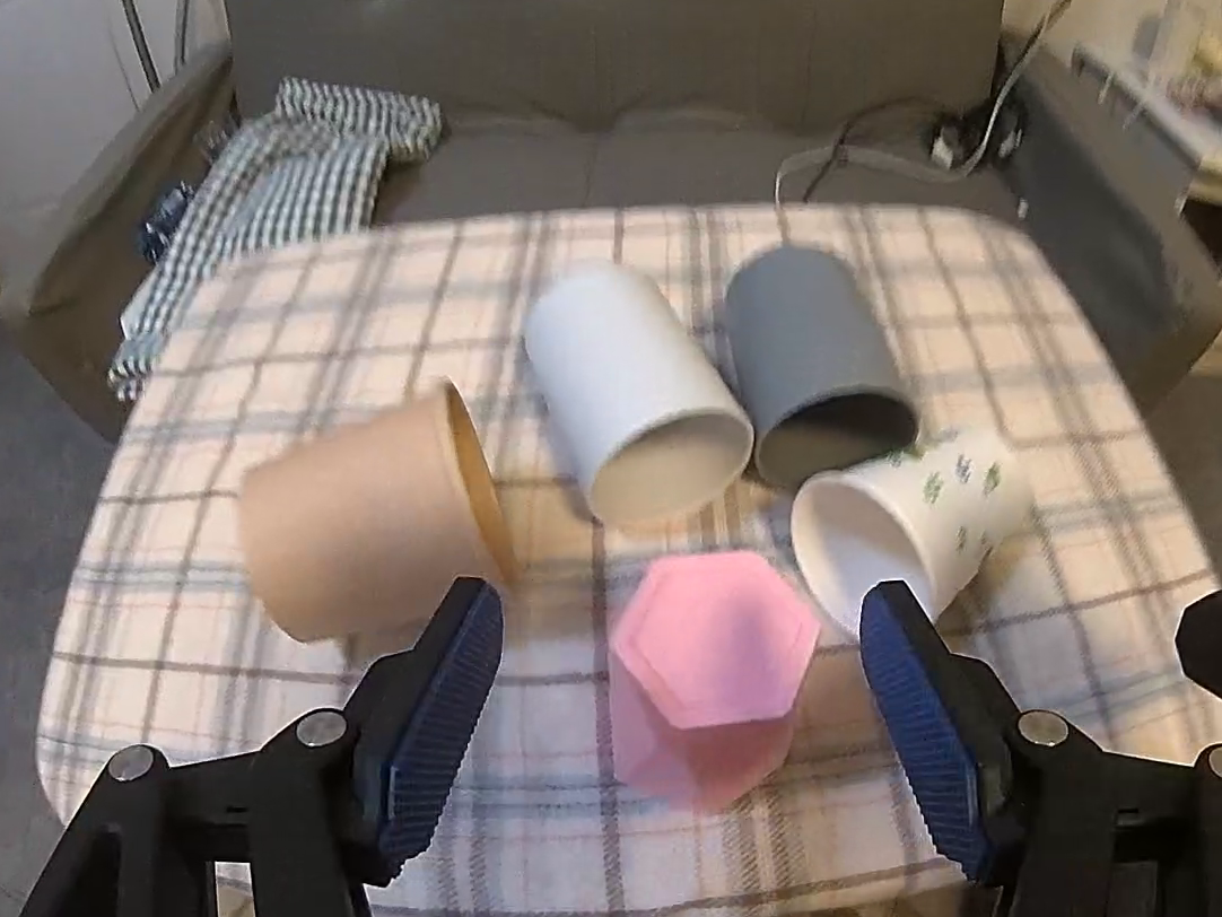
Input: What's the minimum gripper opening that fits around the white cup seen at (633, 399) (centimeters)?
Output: Edge to edge, the white cup seen at (633, 399) spans 7.2 cm.
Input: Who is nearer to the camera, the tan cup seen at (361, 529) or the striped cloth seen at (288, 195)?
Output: Comparing the tan cup seen at (361, 529) with the striped cloth seen at (288, 195), the nearer to the camera is the tan cup.
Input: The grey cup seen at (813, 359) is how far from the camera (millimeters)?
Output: Along the camera's viewing axis, the grey cup seen at (813, 359) is 273 mm out.
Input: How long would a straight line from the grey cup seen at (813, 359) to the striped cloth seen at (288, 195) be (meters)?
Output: The distance separating the grey cup seen at (813, 359) and the striped cloth seen at (288, 195) is roughly 0.737 m.
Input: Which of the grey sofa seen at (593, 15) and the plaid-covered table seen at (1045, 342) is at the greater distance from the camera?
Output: Looking at the grey sofa seen at (593, 15) and the plaid-covered table seen at (1045, 342), the one further back is the grey sofa.
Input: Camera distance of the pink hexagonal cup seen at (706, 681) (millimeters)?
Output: The range from the camera to the pink hexagonal cup seen at (706, 681) is 160 mm.
